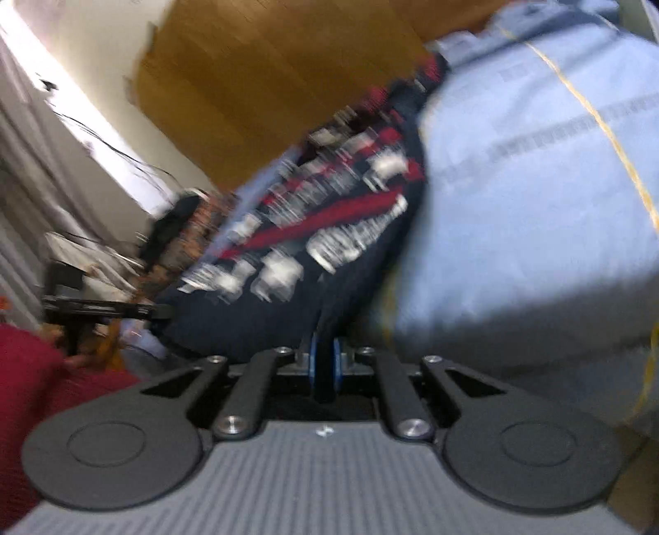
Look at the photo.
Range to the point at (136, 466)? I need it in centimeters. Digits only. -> 3.9
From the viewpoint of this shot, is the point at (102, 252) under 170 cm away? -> Yes.
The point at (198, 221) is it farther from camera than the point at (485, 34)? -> Yes.
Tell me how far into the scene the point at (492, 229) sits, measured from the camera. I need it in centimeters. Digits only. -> 13.5
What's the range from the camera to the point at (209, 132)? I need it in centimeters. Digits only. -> 69.5
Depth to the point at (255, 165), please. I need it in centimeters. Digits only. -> 74.6
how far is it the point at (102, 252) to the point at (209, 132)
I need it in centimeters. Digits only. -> 79.2
